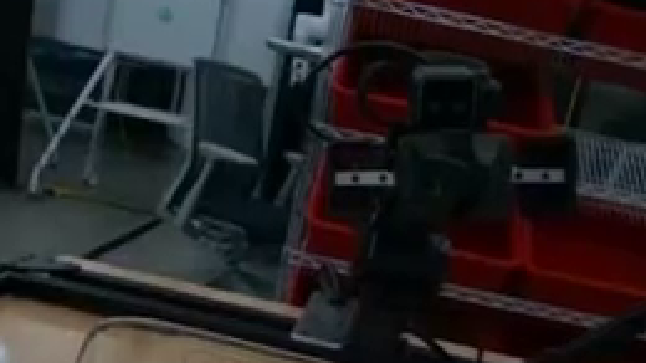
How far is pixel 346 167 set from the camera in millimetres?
613

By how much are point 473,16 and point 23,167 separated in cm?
398.7

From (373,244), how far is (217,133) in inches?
109.38

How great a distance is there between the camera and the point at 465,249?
2.268 metres

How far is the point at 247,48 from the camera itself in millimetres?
5177

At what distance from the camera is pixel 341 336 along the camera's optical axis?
0.785m

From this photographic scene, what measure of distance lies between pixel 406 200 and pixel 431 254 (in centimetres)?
16.7

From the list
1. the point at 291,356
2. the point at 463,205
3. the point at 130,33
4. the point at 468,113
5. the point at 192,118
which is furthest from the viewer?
the point at 130,33

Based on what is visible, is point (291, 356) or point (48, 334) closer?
point (48, 334)

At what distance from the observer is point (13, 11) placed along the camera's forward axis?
16.136 feet

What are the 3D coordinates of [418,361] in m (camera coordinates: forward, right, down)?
(0.773, 0.094, 0.177)

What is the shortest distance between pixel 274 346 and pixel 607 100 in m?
2.206

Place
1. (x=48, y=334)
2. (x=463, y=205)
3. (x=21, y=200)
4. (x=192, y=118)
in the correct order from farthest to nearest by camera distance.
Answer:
(x=21, y=200), (x=192, y=118), (x=48, y=334), (x=463, y=205)

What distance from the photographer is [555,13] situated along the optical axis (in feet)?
6.706

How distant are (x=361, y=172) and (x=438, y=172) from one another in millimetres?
62

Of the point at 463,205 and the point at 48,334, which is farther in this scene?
the point at 48,334

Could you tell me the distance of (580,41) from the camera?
2064mm

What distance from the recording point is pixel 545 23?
2.050 meters

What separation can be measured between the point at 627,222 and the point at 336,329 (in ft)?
6.281

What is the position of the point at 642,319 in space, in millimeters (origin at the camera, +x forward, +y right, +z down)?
(731, 299, 128)

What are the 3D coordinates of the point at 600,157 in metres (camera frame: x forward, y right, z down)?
(2.684, 0.926, -0.076)

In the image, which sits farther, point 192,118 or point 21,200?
point 21,200

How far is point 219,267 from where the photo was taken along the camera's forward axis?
364.0cm
